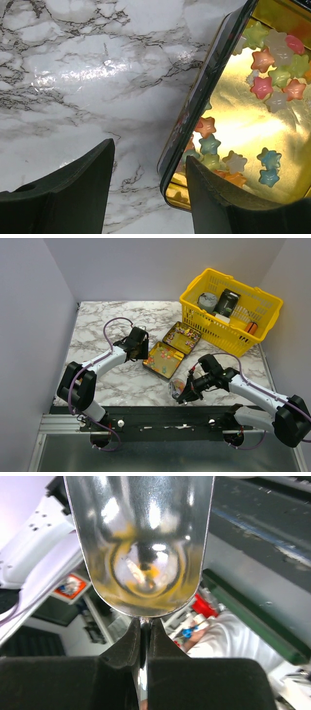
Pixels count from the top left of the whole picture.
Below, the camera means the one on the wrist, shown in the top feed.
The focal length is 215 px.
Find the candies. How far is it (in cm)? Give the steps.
Location: (279, 77)
Endpoints: (276, 68), (284, 87)
Apparent span = √((284 - 276)² + (87 - 68)²) = 21 px
Real span ≈ 2.0 cm
Distance from the camera = focal length × real span / apparent span = 215 × 2.0 / 21 = 20.5 cm
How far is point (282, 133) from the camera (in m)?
0.22
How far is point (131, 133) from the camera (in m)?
0.21
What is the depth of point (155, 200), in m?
0.23
